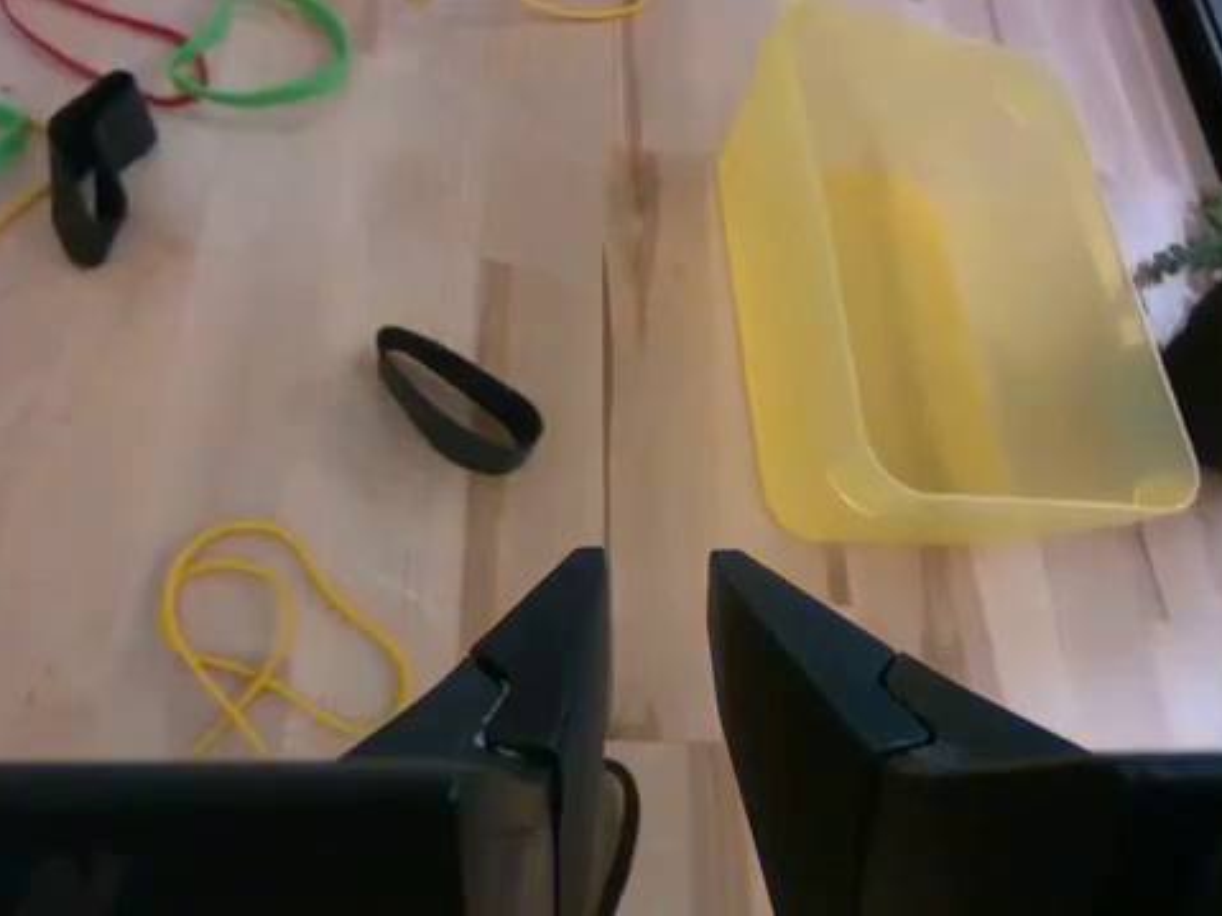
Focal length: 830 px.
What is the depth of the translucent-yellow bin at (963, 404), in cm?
29.6
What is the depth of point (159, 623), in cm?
21.2
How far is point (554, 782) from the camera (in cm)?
5.3
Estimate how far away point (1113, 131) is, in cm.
43.8
